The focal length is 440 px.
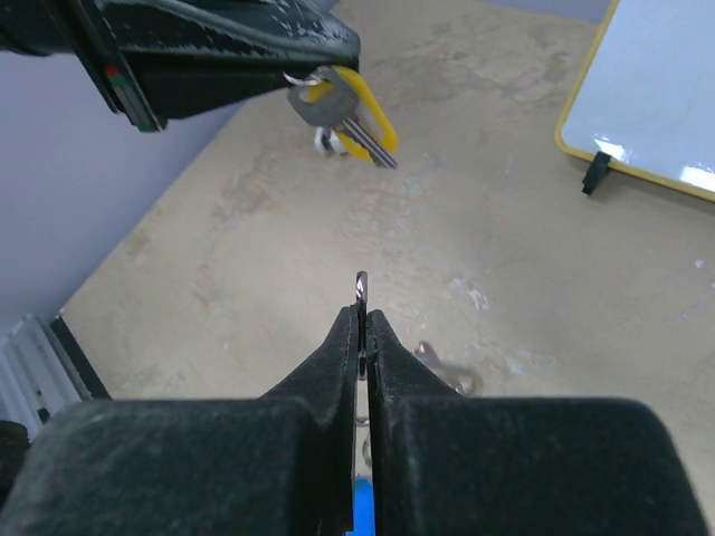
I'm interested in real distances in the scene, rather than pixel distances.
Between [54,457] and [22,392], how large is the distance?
0.72 metres

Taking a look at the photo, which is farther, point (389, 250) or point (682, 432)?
point (389, 250)

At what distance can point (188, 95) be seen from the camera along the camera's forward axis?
16.4 centimetres

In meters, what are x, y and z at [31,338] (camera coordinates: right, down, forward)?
(-0.480, 0.094, 0.623)

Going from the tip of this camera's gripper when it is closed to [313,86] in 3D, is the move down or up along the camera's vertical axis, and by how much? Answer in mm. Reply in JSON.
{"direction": "up", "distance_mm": 83}

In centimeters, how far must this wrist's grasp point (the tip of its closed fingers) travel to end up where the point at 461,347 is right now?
27.5

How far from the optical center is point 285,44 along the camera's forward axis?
0.478 ft

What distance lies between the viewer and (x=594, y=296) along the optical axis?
38.1 cm

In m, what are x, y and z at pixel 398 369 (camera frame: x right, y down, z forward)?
(0.007, 0.020, 0.092)

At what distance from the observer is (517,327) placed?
39.3cm

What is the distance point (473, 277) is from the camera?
429 millimetres

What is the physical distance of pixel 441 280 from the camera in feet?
1.44

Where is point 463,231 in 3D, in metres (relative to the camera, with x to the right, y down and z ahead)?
(0.101, -0.043, 0.453)

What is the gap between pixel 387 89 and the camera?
0.58 meters

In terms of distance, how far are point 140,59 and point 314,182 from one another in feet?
1.35

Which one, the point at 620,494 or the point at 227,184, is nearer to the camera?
the point at 620,494

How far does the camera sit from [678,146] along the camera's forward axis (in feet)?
1.20

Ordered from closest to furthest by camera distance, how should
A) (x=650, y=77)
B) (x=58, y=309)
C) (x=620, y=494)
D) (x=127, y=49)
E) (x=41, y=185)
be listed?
(x=620, y=494), (x=127, y=49), (x=650, y=77), (x=41, y=185), (x=58, y=309)

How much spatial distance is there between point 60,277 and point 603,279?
710 mm

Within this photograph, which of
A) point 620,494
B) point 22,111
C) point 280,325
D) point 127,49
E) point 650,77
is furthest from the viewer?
point 22,111

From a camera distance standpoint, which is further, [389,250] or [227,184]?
[227,184]

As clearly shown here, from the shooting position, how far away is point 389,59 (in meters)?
0.61

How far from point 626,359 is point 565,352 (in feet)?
0.15

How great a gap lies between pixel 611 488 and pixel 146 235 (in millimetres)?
696

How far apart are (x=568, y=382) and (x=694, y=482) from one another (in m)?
0.10

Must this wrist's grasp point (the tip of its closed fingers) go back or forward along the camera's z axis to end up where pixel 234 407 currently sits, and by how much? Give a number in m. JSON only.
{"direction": "back", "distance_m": 0.115}

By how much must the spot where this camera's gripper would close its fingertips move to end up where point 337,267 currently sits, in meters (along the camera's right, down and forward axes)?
(-0.029, -0.023, 0.341)
